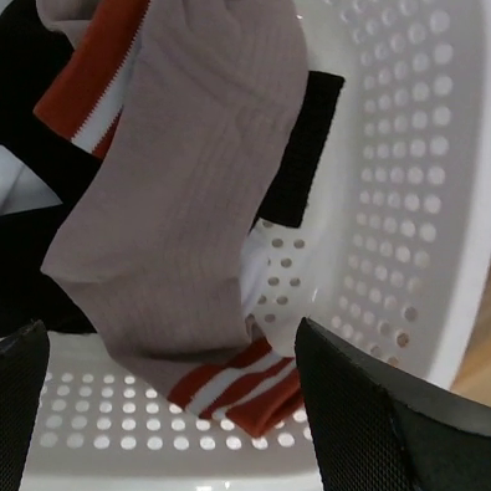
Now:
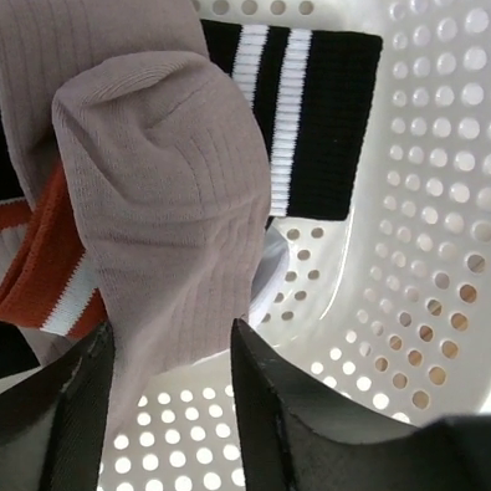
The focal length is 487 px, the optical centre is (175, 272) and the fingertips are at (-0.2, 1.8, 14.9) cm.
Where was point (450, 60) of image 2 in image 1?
[404, 95]
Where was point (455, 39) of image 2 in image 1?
[407, 78]
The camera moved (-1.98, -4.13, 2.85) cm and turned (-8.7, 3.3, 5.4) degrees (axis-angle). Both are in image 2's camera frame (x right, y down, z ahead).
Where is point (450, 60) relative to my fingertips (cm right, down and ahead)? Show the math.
In image 1: (404, 95)
Lens distortion: small
With the camera's turn undone = (404, 95) rotated by (8.7, -3.3, -5.4) degrees = (364, -10)
Shift in x = 364 - 450 = -86 px
Pixels from centre = 364 - 175 = 189 px
Depth = (focal length * move right - pixels from centre * move ahead) / shift = (487 * (-1.98) - 189 * 2.85) / (-86) = (-964.26 - 538.65) / (-86) = -1502.91 / (-86) = 17.5 cm
Right of the camera = (x - centre x) * depth / focal length = (450 - 175) * 17.5 / 487 = 9.9 cm
Down from the camera = (y - centre y) * depth / focal length = (60 - 272) * 17.5 / 487 = -7.6 cm
From the fingertips = (right, down, depth) - fingertips = (9.9, -7.6, 17.5) - (-0.2, 1.8, 14.9) = (10.1, -9.4, 2.6) cm
Between the fingers? no
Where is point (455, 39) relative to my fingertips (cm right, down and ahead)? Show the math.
In image 1: (407, 78)
Lens distortion: small
With the camera's turn undone = (407, 78) rotated by (8.7, -3.3, -5.4) degrees = (367, -29)
Shift in x = 367 - 455 = -88 px
Pixels from centre = 367 - 175 = 192 px
Depth = (focal length * move right - pixels from centre * move ahead) / shift = (487 * (-1.98) - 192 * 2.85) / (-88) = (-964.26 - 547.2) / (-88) = -1511.46 / (-88) = 17.2 cm
Right of the camera = (x - centre x) * depth / focal length = (455 - 175) * 17.2 / 487 = 9.9 cm
Down from the camera = (y - centre y) * depth / focal length = (39 - 272) * 17.2 / 487 = -8.2 cm
From the fingertips = (right, down, depth) - fingertips = (9.9, -8.2, 17.2) - (-0.2, 1.8, 14.9) = (10.1, -10.0, 2.3) cm
Between the fingers? no
